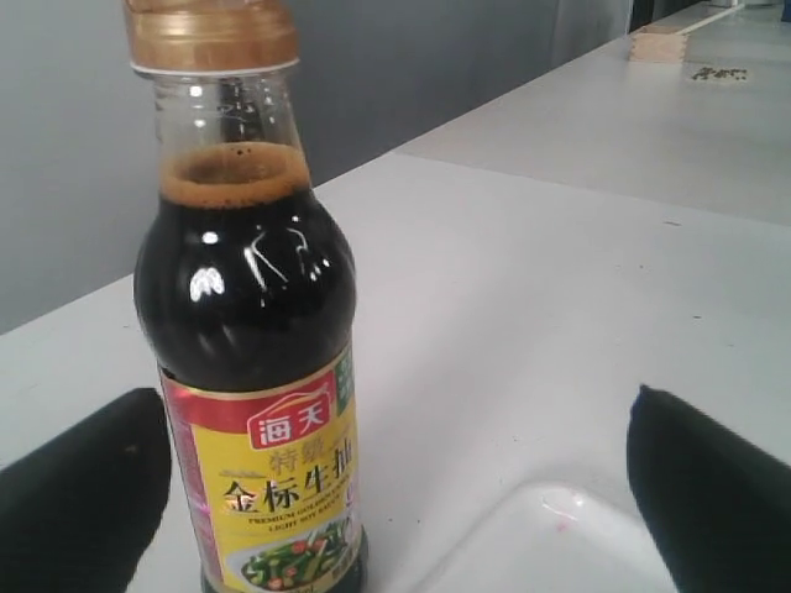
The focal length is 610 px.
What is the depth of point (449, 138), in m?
0.845
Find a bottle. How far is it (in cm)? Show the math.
Pixel: (249, 371)
Opposite edges: (134, 300), (355, 291)
Size in pixels = sqrt((355 - 134)^2 + (300 - 291)^2) = 221 px
True size ≈ 6.5 cm
Distance from the camera = focal length * true size / size in pixels = 610 * 6.5 / 221 = 17.9 cm
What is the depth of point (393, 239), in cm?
55.6
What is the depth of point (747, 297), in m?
0.462
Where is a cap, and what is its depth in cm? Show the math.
Pixel: (209, 35)
Opposite edges: (129, 36), (297, 36)
Size in pixels = 297 - 129 = 168 px
True size ≈ 3.9 cm
Distance from the camera = focal length * true size / size in pixels = 610 * 3.9 / 168 = 14.2 cm
